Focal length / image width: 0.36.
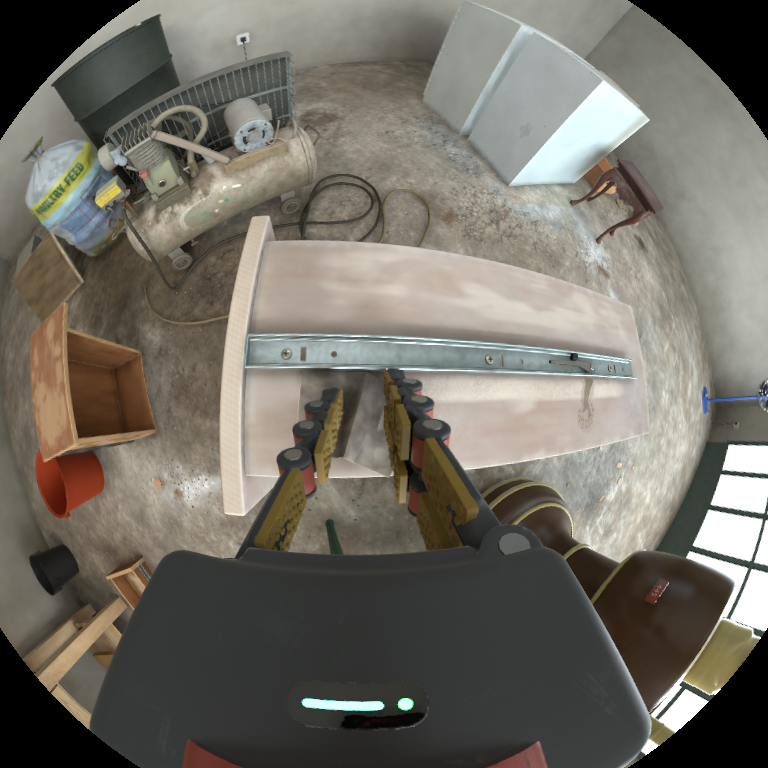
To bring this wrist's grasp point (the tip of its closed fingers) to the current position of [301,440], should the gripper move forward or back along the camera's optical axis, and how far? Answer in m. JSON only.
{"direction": "back", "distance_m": 0.046}

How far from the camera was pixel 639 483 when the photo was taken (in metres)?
1.202

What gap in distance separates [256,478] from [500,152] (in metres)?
1.731

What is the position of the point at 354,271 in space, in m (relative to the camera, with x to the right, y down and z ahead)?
(-0.024, -0.092, 0.210)

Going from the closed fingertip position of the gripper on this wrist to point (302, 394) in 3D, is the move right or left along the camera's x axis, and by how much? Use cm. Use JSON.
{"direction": "left", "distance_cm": 4.4}

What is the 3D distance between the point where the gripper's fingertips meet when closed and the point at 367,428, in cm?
2.3

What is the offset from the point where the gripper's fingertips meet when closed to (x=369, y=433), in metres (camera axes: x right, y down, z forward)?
(0.003, 0.017, 0.022)

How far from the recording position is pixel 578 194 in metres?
1.291

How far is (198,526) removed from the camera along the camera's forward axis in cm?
77.4

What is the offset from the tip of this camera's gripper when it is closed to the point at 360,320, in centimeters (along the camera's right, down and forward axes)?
(-0.5, -6.6, 3.7)

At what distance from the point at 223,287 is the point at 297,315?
0.904 metres

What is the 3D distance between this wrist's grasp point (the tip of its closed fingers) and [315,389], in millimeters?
43

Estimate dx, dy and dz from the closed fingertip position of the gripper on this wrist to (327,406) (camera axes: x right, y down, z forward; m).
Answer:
(-0.019, -0.005, -0.015)

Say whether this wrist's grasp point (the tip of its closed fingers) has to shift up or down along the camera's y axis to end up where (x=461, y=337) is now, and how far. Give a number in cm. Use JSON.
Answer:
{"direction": "up", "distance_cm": 5.6}

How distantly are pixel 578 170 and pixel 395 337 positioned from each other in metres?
2.107

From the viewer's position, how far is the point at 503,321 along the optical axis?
0.229 meters

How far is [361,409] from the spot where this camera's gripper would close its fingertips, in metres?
0.013

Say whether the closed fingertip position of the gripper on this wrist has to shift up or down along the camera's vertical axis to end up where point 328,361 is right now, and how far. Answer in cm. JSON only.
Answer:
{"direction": "up", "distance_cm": 3.4}

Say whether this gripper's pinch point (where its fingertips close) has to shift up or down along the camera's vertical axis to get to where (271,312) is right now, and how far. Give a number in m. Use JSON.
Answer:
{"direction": "up", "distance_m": 0.072}

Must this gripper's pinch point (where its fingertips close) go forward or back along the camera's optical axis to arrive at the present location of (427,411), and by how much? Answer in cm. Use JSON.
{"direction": "back", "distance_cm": 4.4}
